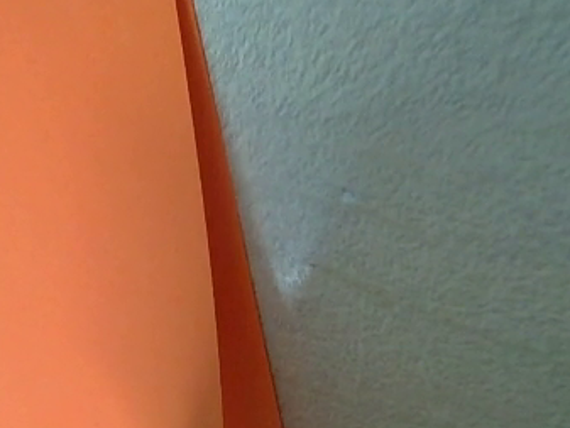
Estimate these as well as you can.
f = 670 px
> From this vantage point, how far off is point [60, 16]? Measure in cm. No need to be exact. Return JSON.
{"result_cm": 9}
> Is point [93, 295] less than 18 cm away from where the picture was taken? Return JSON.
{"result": true}
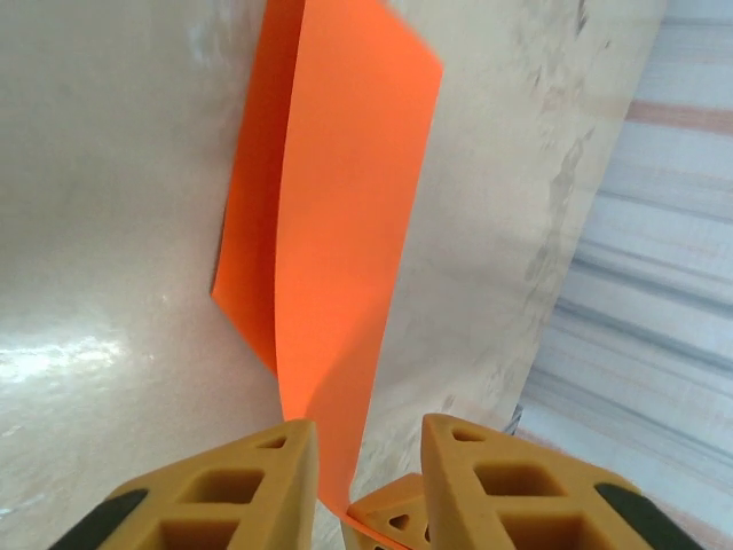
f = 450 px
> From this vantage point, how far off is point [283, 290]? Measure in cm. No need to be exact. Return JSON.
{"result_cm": 14}
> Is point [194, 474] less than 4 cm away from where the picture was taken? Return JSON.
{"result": false}
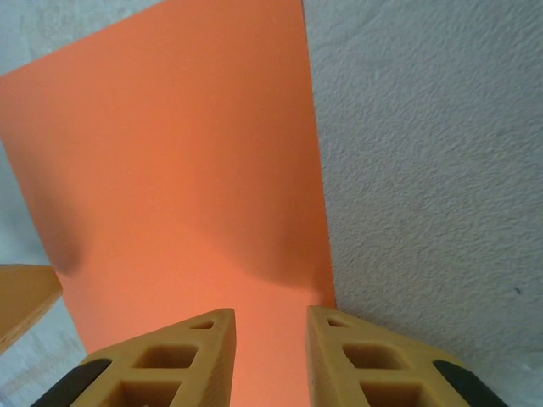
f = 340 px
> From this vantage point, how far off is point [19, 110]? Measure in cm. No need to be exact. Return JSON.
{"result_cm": 16}
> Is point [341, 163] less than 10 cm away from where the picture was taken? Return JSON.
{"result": true}
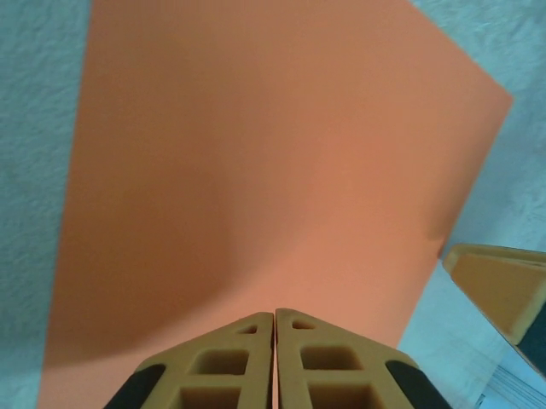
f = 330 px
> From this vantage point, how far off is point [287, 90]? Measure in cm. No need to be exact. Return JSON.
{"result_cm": 8}
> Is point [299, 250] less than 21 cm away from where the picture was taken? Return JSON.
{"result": true}
